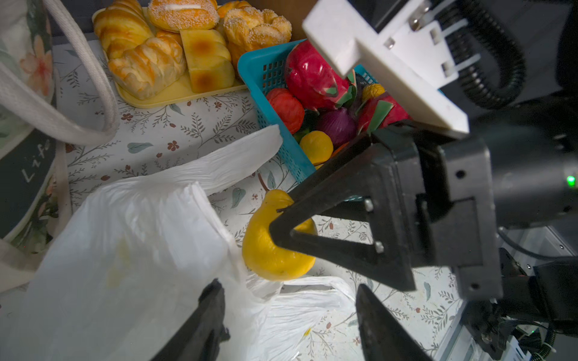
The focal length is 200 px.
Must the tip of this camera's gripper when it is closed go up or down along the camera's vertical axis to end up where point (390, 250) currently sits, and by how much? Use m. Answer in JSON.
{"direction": "up", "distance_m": 0.020}

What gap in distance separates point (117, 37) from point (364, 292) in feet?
1.50

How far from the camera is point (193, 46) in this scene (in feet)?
1.11

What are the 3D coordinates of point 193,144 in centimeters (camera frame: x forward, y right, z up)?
(32.7, -15.4, 5.5)

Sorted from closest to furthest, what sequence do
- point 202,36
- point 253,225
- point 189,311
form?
1. point 253,225
2. point 189,311
3. point 202,36

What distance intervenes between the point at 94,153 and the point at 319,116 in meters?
0.35

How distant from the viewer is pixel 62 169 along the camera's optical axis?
0.853 ft

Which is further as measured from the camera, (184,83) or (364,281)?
(184,83)

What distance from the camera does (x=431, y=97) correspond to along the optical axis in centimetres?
8.8

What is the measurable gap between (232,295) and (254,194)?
0.524ft

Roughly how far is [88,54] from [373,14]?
0.30 metres

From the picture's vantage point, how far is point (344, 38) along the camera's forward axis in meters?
0.09

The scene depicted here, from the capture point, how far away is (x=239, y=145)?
217 mm

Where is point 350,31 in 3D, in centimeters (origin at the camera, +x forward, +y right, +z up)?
(9.3, 2.8, 6.4)

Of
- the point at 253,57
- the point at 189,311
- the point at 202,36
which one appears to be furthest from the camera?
the point at 202,36

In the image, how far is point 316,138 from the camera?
33.2 cm

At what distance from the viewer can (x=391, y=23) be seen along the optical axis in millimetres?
89

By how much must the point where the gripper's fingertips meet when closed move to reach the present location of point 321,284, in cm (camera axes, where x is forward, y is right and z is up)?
(18.8, 4.7, -8.4)

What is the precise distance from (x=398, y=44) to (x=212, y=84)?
330mm

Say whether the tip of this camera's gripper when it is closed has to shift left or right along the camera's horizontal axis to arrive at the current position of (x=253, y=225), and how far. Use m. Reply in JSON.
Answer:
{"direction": "left", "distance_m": 0.024}

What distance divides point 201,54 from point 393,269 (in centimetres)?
38.7

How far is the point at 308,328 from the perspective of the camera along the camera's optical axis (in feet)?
0.88

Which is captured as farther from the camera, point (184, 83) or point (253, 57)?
point (184, 83)

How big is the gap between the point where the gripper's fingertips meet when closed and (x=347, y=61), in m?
0.11

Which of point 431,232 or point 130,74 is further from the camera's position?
point 130,74

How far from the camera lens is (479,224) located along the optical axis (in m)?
0.07

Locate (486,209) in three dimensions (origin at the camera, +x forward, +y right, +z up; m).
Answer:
(0.071, 0.070, -0.010)
